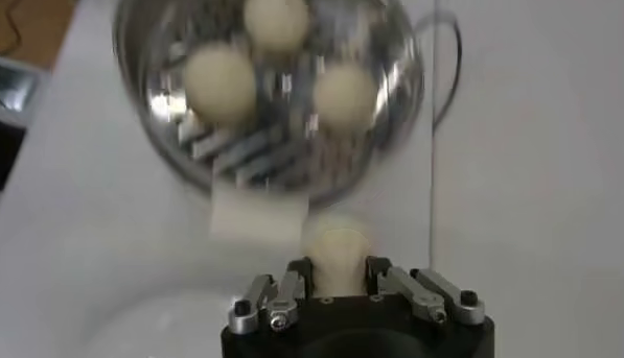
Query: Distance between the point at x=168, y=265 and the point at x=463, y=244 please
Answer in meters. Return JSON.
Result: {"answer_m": 0.475}
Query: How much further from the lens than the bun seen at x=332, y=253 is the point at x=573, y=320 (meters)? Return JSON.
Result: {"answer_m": 0.354}
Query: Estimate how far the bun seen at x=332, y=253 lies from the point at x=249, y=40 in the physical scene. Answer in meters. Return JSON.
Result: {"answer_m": 0.283}
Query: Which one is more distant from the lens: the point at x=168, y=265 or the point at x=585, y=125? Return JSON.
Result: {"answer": "point at x=585, y=125"}
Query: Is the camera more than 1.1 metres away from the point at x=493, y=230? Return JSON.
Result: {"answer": false}
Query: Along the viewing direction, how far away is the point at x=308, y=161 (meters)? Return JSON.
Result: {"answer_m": 0.377}
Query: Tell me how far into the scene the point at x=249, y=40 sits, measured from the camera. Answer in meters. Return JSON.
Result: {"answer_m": 0.404}
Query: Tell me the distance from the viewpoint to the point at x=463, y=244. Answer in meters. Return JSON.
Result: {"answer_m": 0.592}
